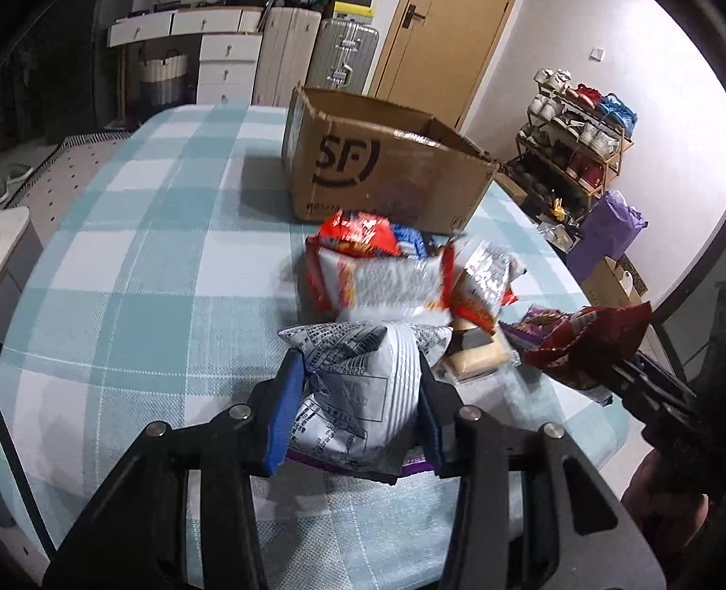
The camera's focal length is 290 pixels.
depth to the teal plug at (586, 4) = teal plug not visible
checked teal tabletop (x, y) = (150, 250)
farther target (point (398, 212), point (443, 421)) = point (398, 212)
